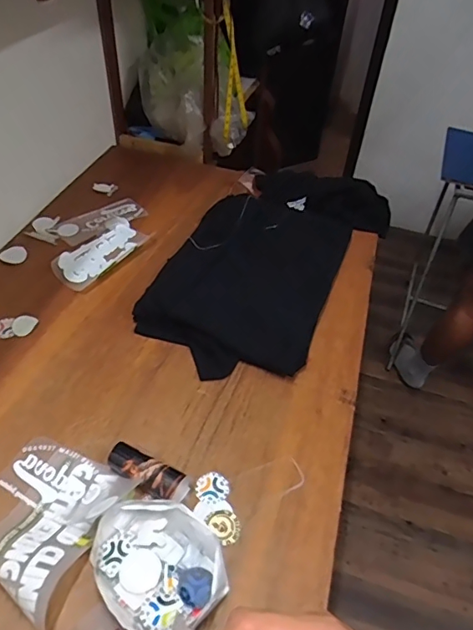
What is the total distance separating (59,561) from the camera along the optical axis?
2.227ft

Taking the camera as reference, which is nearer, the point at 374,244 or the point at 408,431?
the point at 374,244

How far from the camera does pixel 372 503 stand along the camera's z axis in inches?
64.51

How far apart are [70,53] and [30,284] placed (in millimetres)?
662

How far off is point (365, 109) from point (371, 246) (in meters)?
1.511

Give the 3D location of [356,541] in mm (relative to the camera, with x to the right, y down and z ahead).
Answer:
(381, 718, 1548)

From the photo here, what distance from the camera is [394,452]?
5.791ft

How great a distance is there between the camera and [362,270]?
4.075 feet

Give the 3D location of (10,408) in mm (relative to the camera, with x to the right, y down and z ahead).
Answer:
(-415, 173, 896)

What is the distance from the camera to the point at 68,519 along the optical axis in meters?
0.760

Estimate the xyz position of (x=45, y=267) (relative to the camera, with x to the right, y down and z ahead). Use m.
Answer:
(-0.456, -0.113, 1.164)

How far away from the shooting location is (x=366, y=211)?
54.54 inches

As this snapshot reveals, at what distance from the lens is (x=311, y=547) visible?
29.88 inches

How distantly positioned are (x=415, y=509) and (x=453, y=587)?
243 mm

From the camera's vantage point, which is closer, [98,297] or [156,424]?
[156,424]

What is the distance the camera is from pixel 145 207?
1.436 meters

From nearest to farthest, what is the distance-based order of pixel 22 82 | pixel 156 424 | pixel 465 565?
pixel 156 424 < pixel 22 82 < pixel 465 565

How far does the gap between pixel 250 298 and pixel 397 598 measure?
1.040 meters

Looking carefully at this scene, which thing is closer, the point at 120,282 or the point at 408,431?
the point at 120,282

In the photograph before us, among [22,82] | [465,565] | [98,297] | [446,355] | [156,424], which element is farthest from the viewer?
[446,355]

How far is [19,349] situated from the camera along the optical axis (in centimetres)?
99.4

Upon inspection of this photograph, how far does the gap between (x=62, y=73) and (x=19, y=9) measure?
0.192 metres

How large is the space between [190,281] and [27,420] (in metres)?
0.422
